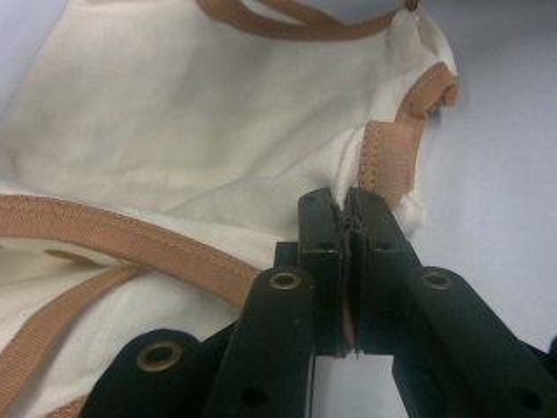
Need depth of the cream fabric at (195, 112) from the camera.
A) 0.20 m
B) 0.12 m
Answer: A) 0.20 m
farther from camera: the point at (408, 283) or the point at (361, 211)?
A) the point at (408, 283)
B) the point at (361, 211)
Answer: B) the point at (361, 211)
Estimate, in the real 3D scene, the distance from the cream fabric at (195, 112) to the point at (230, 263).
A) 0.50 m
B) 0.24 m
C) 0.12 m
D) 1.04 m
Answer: C) 0.12 m
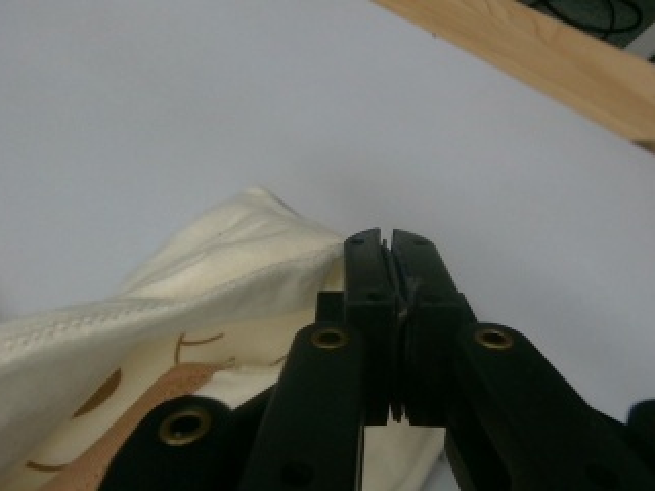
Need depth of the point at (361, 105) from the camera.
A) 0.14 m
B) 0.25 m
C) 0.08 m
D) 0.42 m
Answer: B) 0.25 m
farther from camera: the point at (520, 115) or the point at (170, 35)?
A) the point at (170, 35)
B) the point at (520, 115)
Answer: A) the point at (170, 35)
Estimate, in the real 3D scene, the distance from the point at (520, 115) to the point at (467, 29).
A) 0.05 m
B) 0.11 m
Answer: B) 0.11 m
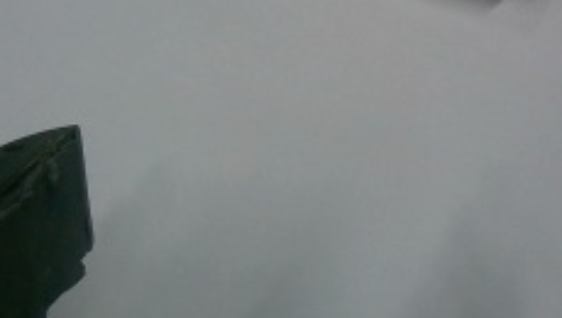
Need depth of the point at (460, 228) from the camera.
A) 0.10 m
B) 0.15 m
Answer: B) 0.15 m
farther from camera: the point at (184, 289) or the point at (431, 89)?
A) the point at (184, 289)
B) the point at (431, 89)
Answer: B) the point at (431, 89)
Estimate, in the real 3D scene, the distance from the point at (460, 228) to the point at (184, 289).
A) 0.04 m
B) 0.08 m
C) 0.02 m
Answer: B) 0.08 m
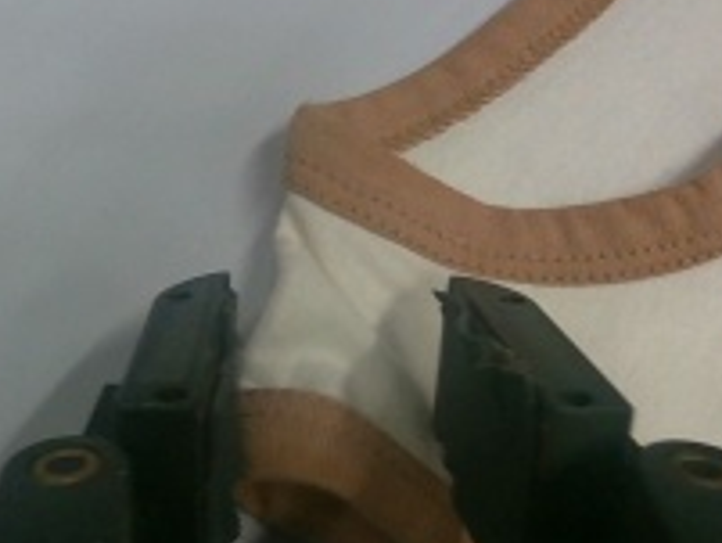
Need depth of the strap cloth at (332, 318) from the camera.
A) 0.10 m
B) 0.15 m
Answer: A) 0.10 m
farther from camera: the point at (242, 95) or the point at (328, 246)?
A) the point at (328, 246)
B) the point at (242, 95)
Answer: B) the point at (242, 95)
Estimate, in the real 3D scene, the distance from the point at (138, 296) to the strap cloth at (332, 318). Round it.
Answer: 0.03 m
